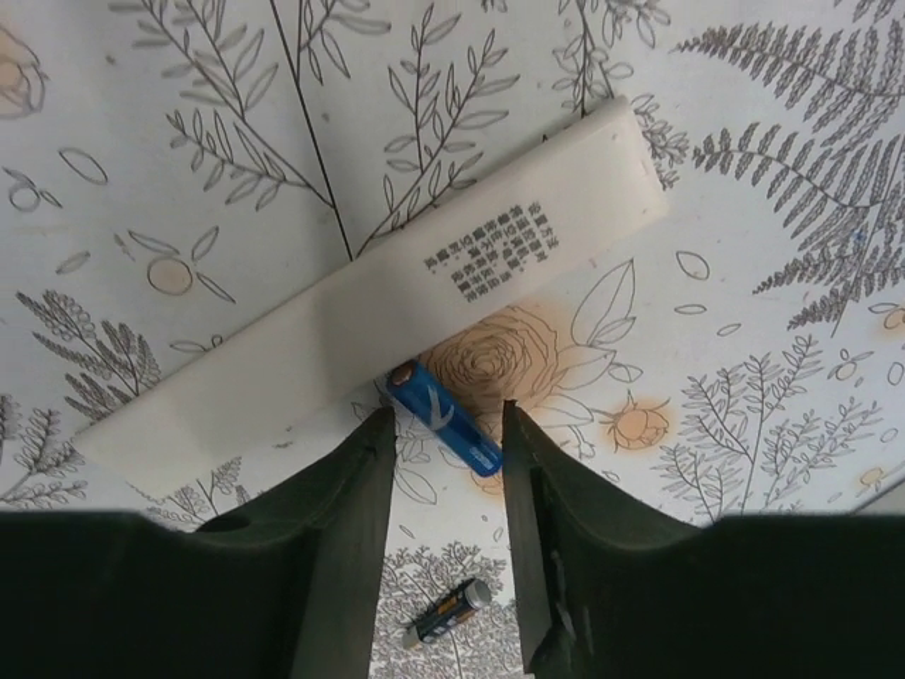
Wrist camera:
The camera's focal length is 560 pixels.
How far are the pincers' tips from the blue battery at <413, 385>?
That's about 1.7 centimetres.
